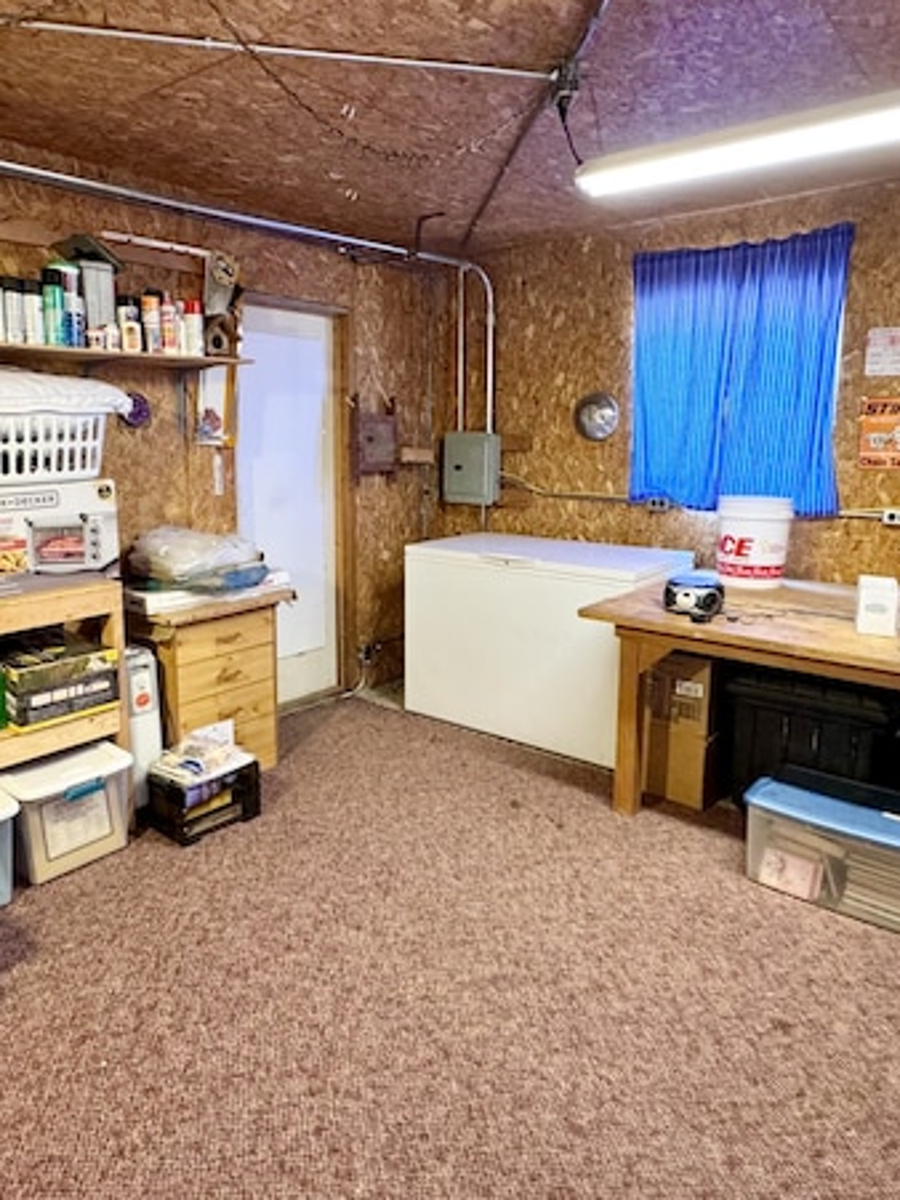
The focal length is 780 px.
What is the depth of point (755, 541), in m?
3.021
